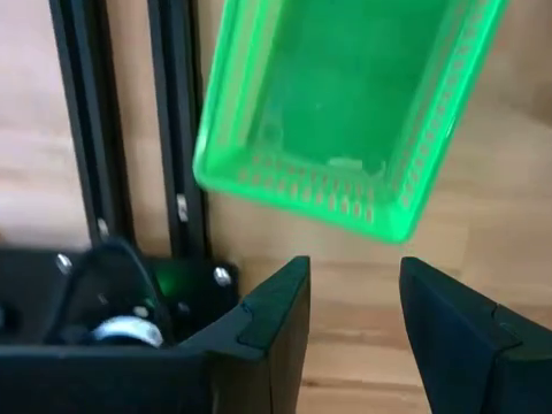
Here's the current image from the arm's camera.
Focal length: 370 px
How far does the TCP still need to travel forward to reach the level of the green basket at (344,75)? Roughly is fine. 0.14 m
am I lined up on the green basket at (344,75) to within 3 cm no
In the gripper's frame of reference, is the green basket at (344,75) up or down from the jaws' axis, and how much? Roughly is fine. up: 0.06 m
